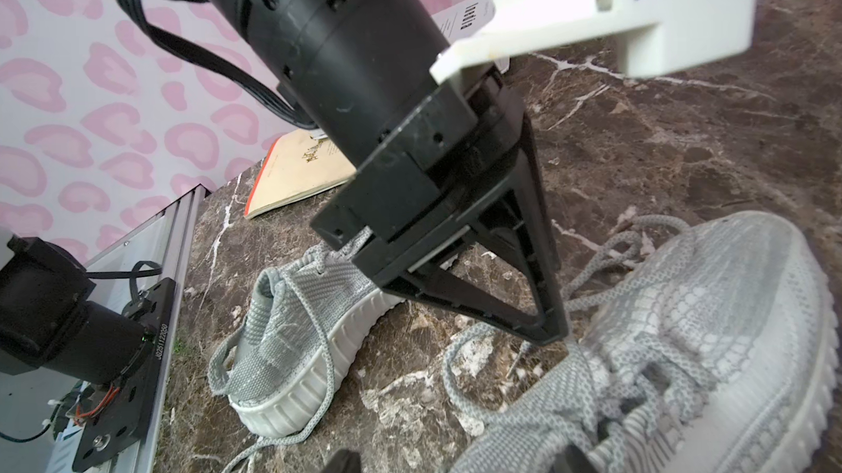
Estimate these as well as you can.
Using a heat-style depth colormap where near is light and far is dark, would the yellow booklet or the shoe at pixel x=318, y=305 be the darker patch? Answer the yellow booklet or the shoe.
The yellow booklet.

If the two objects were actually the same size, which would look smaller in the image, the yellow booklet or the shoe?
The yellow booklet.

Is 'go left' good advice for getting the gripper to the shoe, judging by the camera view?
Yes.

